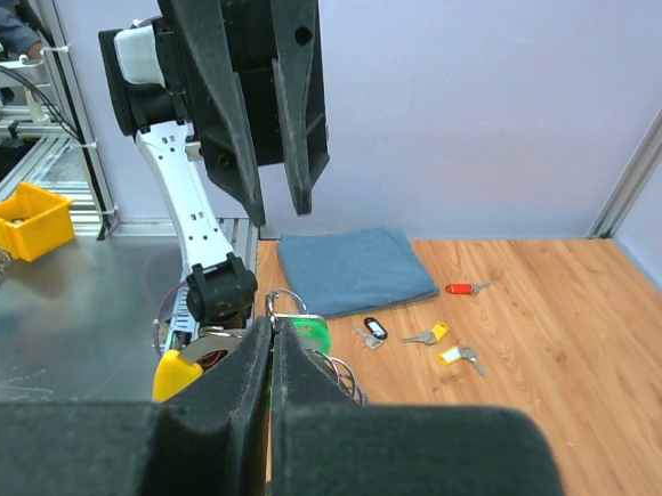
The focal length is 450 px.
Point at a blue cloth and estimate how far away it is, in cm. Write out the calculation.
Position in the image: (344, 274)
Endpoints: (286, 278), (423, 266)
Apparent span = sqrt((423 - 286)^2 + (278 - 266)^2) = 138 px
Physical span: about 23.8 cm
Distance = focal length * physical span / apparent span = 450 * 23.8 / 138 = 77.6 cm
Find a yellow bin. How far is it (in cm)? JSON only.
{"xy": [29, 225], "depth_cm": 75.4}
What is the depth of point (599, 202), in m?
0.896
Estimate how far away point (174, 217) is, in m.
0.567
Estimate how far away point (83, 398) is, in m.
0.596
